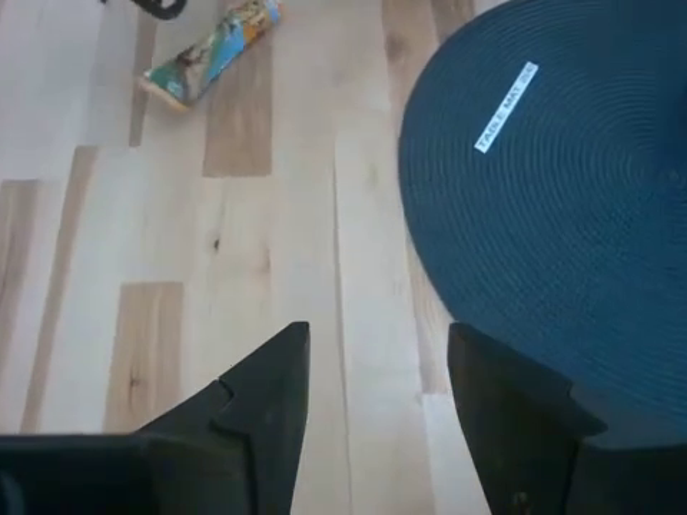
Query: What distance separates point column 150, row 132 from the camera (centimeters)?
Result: It's roughly 32.3 centimeters from the lens.
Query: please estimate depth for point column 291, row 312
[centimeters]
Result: Maybe 28.0 centimeters.
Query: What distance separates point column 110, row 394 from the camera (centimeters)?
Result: It's roughly 25.6 centimeters from the lens.
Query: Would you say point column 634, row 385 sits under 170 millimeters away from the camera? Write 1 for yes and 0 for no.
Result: 0
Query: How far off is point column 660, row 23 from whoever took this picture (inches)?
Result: 15.4 inches, roughly.
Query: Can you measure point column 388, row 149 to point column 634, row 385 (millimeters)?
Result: ~214 millimeters
